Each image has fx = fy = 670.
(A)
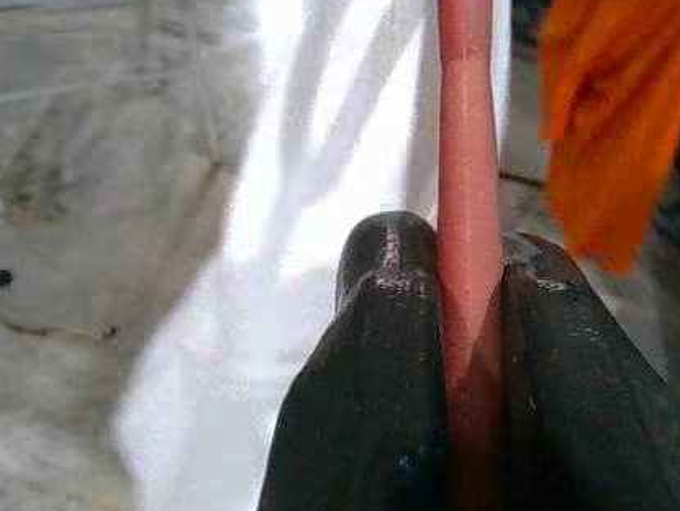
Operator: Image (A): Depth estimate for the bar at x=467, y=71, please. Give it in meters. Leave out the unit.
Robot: 0.098
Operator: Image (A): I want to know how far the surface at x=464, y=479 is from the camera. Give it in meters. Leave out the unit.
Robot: 0.069
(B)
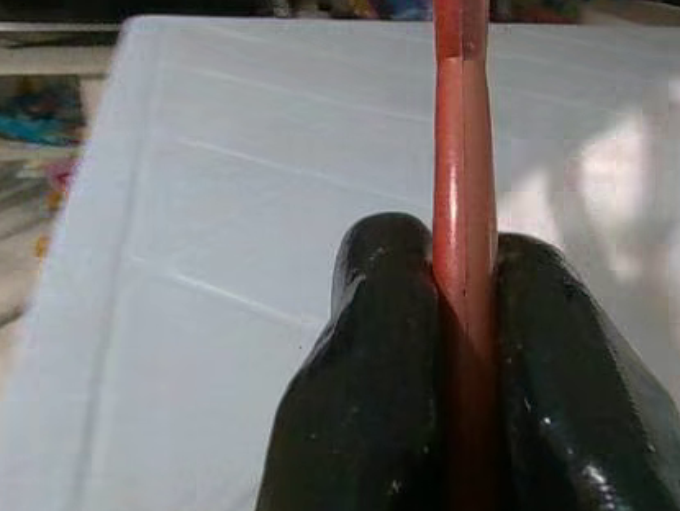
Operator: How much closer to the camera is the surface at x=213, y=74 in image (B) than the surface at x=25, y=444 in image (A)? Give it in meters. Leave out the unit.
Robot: 0.403
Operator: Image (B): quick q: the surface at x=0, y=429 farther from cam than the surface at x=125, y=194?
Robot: no
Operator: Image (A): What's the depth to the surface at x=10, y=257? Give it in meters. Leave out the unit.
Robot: 1.138
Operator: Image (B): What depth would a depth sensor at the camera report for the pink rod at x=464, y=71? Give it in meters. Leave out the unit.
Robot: 0.092
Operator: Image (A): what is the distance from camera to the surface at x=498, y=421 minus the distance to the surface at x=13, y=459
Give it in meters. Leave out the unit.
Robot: -0.845
